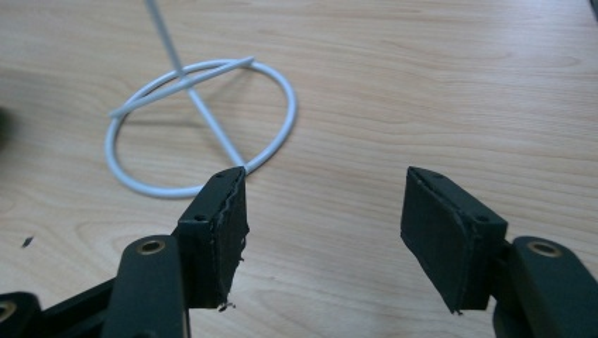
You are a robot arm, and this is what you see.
- sensor-to-pixel column 138, row 220 distance: 17.4 cm
- lens-to-pixel column 250, row 199 distance: 17.5 cm
- sensor-to-pixel column 219, row 204 distance: 7.7 cm
- true distance pixel column 385, row 157 to pixel column 553, row 27: 19.6 cm
